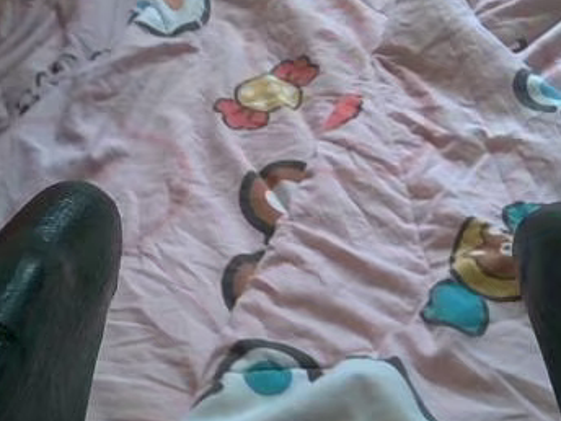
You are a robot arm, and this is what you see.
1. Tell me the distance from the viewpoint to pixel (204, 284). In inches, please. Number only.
19.4
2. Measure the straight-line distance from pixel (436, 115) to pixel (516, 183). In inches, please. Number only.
3.8
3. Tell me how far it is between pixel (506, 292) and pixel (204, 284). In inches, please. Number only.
8.4
